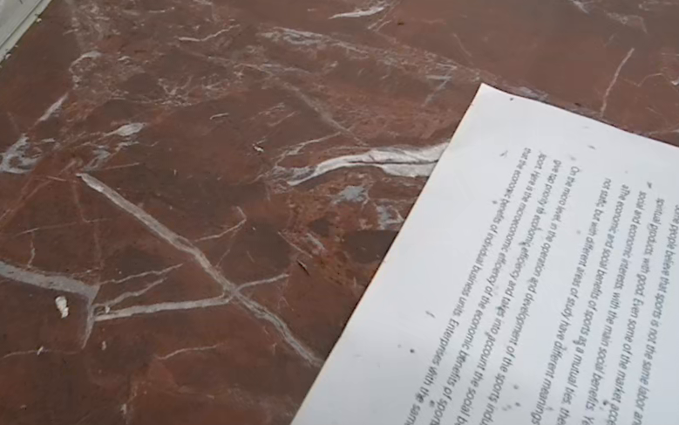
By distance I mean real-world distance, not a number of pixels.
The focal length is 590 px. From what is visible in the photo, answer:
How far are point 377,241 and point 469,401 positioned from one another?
0.06 metres

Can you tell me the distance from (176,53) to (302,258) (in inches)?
5.49

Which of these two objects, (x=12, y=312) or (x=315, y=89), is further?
(x=315, y=89)

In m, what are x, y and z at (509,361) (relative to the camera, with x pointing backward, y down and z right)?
(-0.211, 0.045, 0.053)

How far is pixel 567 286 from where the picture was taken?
0.761 ft

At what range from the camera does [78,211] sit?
22.9cm

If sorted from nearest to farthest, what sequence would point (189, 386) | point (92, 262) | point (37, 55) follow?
point (189, 386) < point (92, 262) < point (37, 55)

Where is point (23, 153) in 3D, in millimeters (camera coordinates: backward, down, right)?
(-245, -25, -144)

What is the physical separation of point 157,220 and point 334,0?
0.583 feet

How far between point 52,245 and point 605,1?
321 mm

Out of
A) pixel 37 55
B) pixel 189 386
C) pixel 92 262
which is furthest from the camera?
pixel 37 55

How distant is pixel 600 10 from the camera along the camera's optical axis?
1.153 ft

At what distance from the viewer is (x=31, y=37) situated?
0.30m

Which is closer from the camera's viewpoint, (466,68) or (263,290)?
(263,290)

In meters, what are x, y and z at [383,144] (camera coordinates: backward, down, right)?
(-0.270, -0.029, 0.017)

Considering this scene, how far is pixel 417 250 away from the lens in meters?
0.23

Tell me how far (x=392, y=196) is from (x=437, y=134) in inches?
1.70

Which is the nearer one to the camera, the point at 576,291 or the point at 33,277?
the point at 33,277

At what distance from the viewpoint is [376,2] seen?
1.132 ft

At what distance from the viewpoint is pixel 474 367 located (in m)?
0.21

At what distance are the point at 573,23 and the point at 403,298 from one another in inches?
7.92

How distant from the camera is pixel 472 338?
21.5cm

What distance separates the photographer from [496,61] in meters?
0.32
